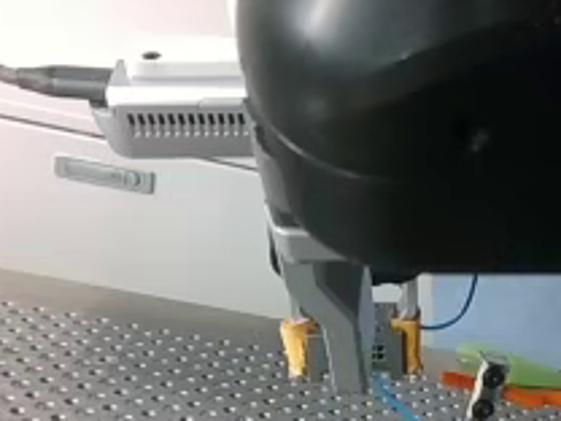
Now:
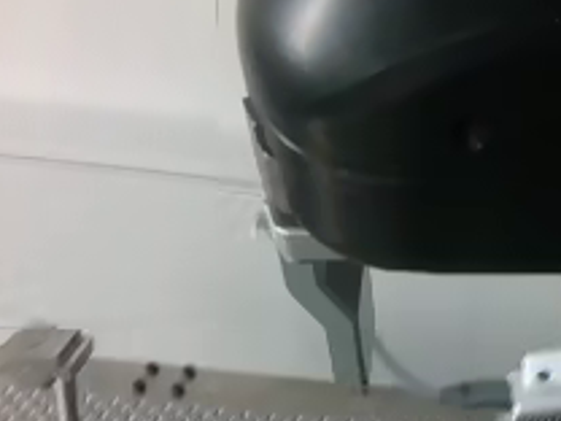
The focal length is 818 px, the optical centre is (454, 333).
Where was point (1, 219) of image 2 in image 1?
out of view
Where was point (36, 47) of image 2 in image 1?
out of view
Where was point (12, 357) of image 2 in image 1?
out of view
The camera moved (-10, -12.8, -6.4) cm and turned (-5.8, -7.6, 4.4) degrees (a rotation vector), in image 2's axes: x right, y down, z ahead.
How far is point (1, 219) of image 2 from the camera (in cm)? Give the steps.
Same point in image 1: out of view, so can't triangulate
Depth ≈ 110.7 cm
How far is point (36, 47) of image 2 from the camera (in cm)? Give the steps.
Same point in image 1: out of view, so can't triangulate
Depth ≈ 100.3 cm
